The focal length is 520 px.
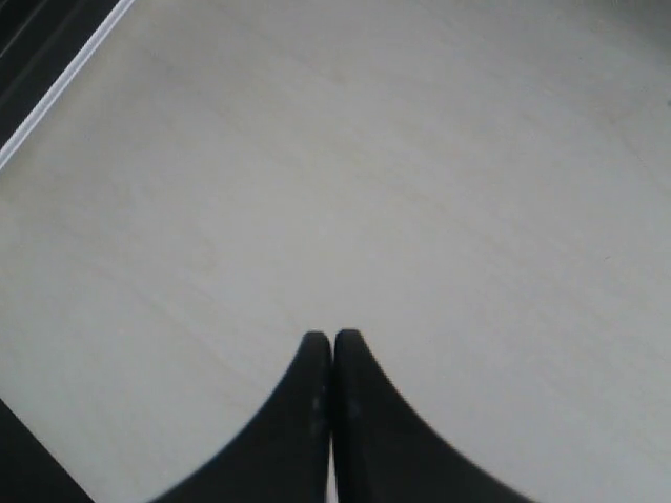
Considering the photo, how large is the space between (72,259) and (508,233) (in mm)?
242

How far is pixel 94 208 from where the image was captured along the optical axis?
11.74 inches

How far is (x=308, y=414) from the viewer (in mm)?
83

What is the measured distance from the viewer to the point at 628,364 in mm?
264

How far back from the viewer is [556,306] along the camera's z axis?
10.71 inches

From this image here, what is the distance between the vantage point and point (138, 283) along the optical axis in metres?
0.288

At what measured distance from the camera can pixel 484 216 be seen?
284 mm

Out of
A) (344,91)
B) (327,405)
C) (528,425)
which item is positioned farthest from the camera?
(344,91)

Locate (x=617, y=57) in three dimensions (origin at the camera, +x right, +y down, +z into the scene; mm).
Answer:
(162, -111, 296)

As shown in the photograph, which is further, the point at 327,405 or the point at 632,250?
the point at 632,250

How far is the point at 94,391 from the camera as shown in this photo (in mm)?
277

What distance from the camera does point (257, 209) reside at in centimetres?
29.3

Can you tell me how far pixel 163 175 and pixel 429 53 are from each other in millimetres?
172

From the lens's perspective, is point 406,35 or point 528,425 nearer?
point 528,425

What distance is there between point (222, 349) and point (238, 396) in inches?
0.99

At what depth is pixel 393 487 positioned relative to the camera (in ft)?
0.207

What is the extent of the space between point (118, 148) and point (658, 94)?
1.020ft

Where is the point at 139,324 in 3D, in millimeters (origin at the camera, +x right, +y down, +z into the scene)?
(-106, 39, 283)

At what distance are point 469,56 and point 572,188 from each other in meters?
0.097

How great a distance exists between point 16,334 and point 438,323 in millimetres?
228

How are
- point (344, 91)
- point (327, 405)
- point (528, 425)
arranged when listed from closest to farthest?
point (327, 405) → point (528, 425) → point (344, 91)

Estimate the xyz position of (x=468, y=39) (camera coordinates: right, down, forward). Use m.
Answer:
(0.079, -0.126, 0.305)
